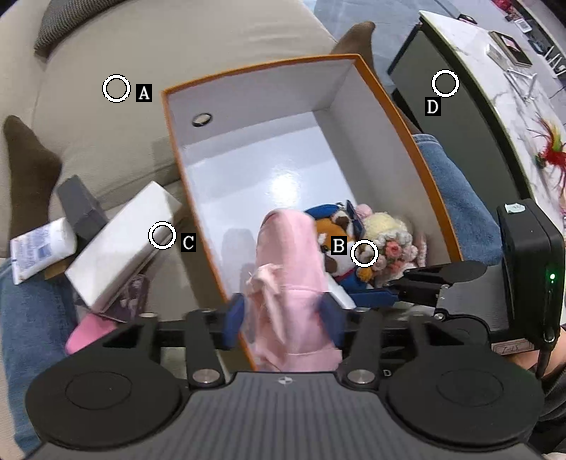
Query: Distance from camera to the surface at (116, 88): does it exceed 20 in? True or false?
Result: false
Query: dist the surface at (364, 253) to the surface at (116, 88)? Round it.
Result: 17 in
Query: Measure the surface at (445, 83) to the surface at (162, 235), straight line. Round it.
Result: 29 in
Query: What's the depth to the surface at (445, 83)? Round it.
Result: 20 in
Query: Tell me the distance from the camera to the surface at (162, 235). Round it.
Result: 11 in
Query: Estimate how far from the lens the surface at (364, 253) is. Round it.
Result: 10 in
